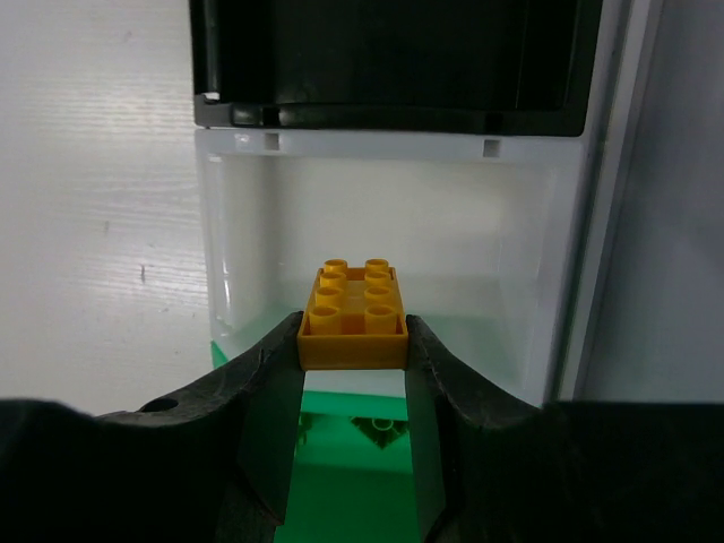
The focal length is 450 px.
Input: whats closer to the camera the point at column 658, row 391 or the point at column 500, row 152
A. the point at column 658, row 391
B. the point at column 500, row 152
Output: B
Input: How far does the point at column 298, row 321 lie from the point of view of this shot?
A. 0.56 m
B. 0.28 m
C. 0.14 m
Output: C
Input: If I'm looking through this camera, how far away is the point at column 22, row 101?
A. 0.06 m
B. 0.27 m
C. 0.09 m
D. 0.16 m
Output: B
